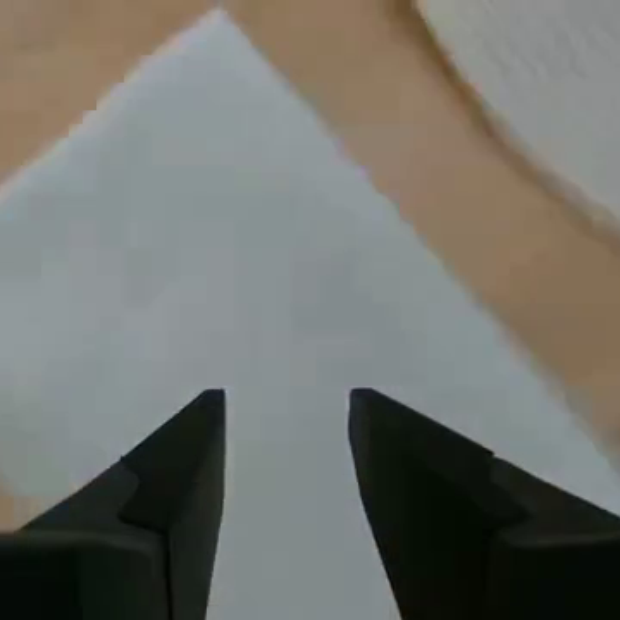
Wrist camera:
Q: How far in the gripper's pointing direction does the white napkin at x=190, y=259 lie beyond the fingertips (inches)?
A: 2.0 inches
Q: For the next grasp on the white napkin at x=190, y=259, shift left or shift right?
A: Left
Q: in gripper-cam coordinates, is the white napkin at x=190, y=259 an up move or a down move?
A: Up
